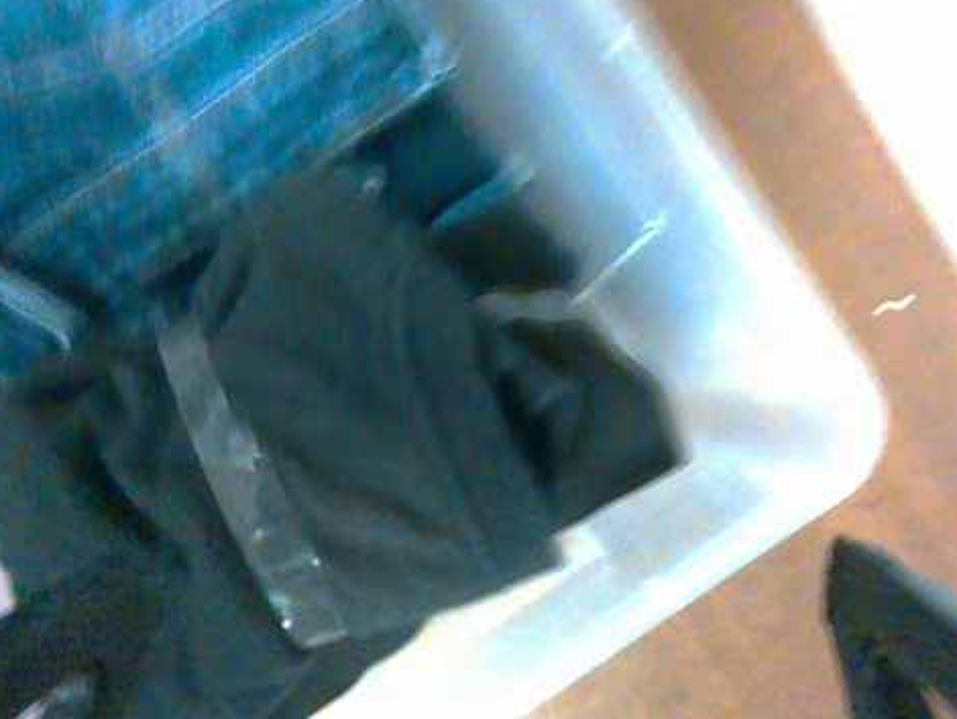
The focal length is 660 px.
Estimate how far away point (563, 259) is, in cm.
27.4
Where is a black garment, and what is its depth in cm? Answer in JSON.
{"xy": [385, 396], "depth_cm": 18.0}
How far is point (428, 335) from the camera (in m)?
0.185
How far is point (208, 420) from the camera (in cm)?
17.6
